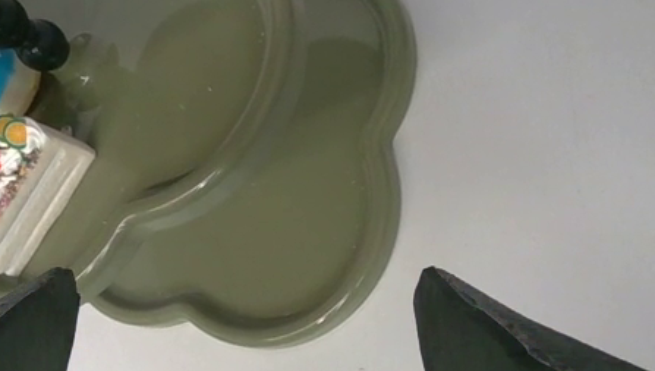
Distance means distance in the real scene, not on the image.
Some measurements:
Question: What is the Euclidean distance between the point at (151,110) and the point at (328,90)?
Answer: ~140 millimeters

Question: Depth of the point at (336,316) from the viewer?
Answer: ~348 millimeters

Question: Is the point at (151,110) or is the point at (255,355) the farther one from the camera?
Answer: the point at (255,355)

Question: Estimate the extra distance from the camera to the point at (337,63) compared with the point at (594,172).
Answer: ~64 millimeters

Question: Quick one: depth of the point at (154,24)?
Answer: ~280 millimeters

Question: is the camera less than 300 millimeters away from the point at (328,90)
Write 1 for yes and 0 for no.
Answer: 0

